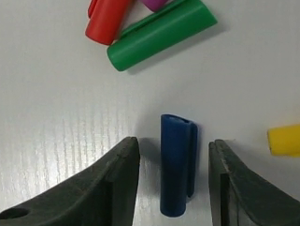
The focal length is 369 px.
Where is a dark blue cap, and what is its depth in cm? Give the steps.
Position in the image: (179, 164)
Opposite edges: (178, 216), (179, 117)
Size in the image = sqrt((179 - 178)**2 + (216 - 117)**2) = 99 px
Real size ~ 4.2 cm
Depth = focal length * real size / size in the image = 369 * 4.2 / 99 = 15.7 cm
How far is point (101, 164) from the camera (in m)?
0.11
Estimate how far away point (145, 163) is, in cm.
15.4
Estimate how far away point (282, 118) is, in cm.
14.6
